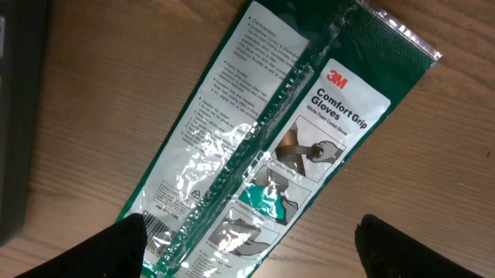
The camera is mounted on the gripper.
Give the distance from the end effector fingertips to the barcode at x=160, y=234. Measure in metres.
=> 0.159 m
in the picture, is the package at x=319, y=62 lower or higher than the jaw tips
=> higher
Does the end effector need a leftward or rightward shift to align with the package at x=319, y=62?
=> right
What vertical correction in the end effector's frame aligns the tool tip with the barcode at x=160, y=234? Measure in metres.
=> 0.103 m down
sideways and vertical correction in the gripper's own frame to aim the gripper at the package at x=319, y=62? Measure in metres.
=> 0.050 m to the right, 0.043 m up
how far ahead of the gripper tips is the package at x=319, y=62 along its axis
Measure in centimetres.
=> 11.4 cm
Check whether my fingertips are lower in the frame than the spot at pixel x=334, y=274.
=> no
